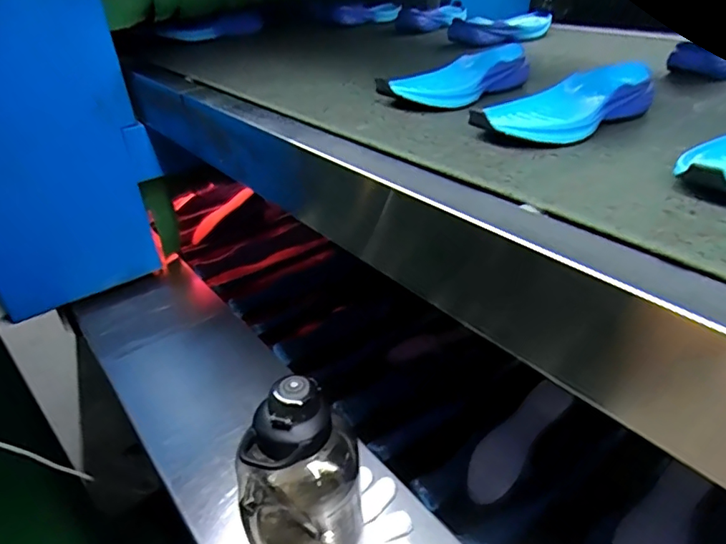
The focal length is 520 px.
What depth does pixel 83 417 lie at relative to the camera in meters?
1.053

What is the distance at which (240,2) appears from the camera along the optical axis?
108.7 cm

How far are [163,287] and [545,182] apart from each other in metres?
0.795

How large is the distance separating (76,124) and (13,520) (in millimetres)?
1062

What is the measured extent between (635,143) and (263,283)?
809 millimetres

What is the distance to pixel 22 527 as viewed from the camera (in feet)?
4.253

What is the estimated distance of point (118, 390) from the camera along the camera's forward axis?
0.802m

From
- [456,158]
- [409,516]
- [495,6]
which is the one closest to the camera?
[456,158]

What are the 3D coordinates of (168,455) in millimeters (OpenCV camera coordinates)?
(-263, 248, 707)

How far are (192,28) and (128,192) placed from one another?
342 millimetres

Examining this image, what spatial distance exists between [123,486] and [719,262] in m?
1.209

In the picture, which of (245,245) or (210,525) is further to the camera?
(245,245)

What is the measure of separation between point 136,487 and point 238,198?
693 millimetres

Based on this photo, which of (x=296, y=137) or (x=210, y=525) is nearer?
(x=296, y=137)

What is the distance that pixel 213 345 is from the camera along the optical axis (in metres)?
0.912

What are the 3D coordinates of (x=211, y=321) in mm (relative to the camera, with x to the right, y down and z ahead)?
(-280, 91, 969)

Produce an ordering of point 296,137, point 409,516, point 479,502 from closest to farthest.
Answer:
point 296,137, point 409,516, point 479,502

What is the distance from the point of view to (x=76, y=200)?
930 millimetres

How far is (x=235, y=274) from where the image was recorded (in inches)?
45.24

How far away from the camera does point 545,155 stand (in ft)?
1.592

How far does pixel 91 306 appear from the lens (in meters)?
0.928

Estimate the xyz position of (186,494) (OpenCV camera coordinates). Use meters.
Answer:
(-0.221, 0.279, 0.656)
